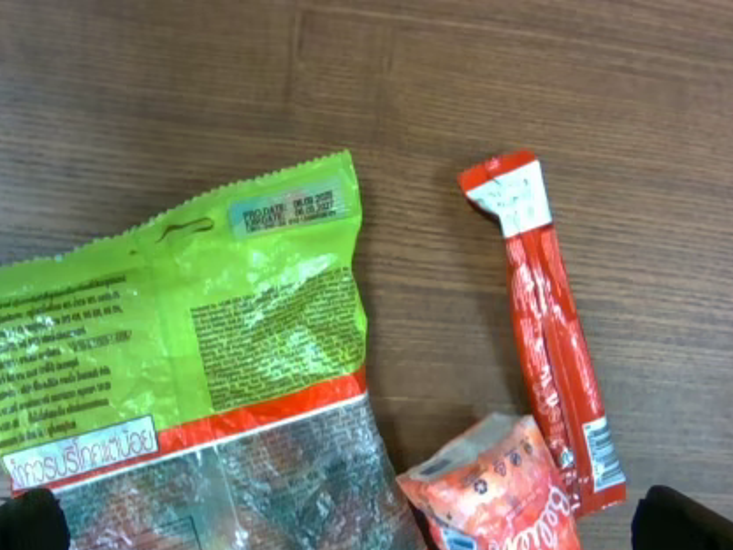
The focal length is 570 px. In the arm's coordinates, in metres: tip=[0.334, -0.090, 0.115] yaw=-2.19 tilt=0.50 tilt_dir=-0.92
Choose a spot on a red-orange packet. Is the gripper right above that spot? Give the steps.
Red-orange packet: at (501, 183)
Spot straight below the gripper: (302, 422)
Offset right in the picture ≈ 0.077 m
Offset up in the picture ≈ 0.089 m
Picture right, in the arm's axes = (cos(yaw), sin(yaw)) = (cos(-2.19), sin(-2.19)) = (-0.580, -0.814)
Picture up, in the arm's axes = (-sin(yaw), cos(yaw)) = (0.814, -0.580)
Move = offset right × picture right + offset up × picture up = 0.077 × (-0.580, -0.814) + 0.089 × (0.814, -0.580) = (0.028, -0.114) m
New position = tip + move = (0.334, -0.090) + (0.028, -0.114) = (0.362, -0.204) m
Length of the move = √(0.028² + (-0.114)²) = 0.117 m
Lined up (within 0.02 m)? 0.117 ≥ 0.02, so no
